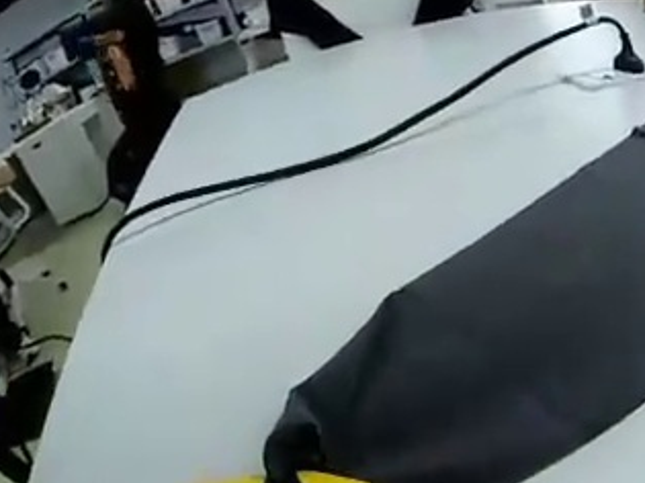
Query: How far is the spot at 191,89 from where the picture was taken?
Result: ~463.7 centimetres
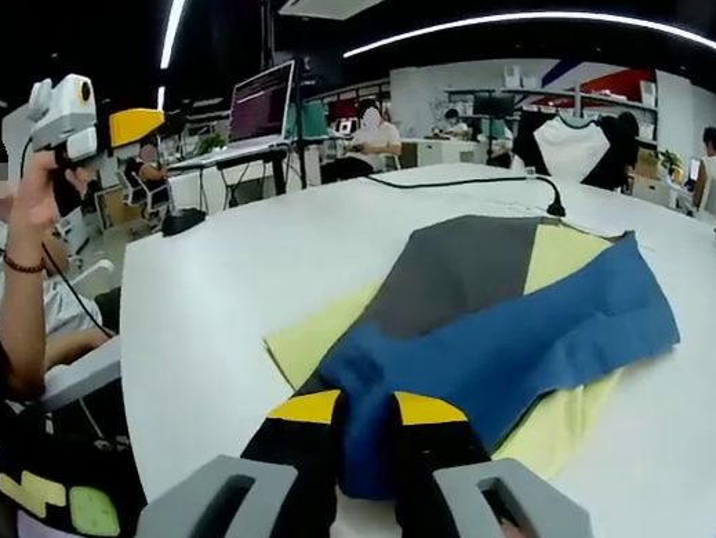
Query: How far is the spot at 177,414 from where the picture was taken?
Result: ~12.9 centimetres
